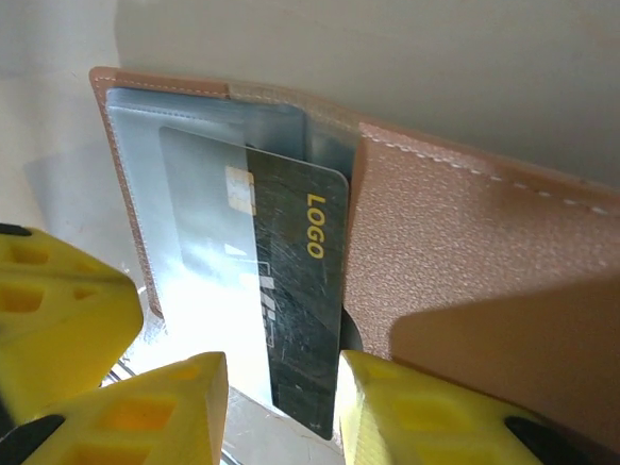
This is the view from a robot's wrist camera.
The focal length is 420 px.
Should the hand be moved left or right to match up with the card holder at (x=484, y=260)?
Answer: Right, no doubt.
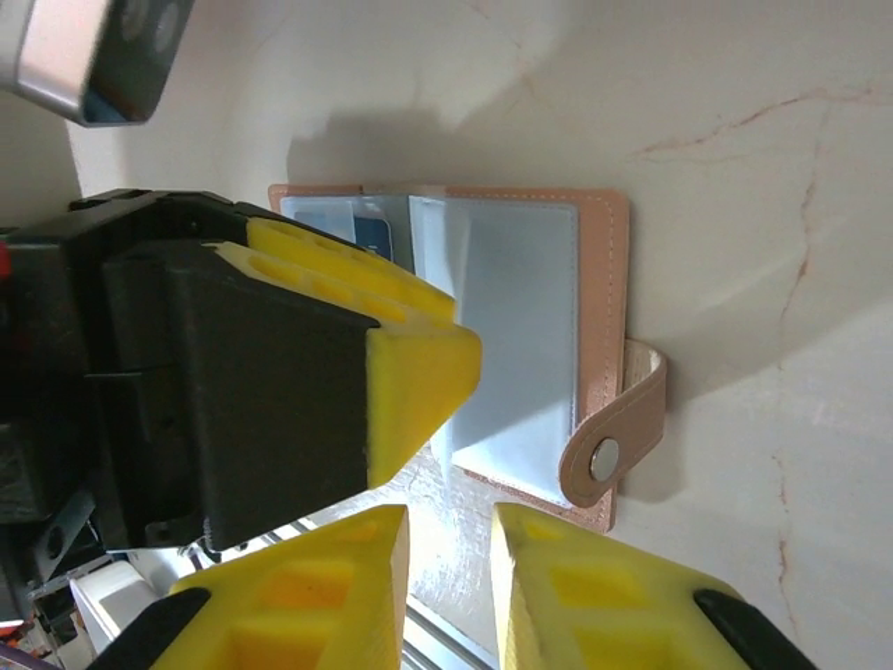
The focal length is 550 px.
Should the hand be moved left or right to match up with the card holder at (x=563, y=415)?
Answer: Right, no doubt.
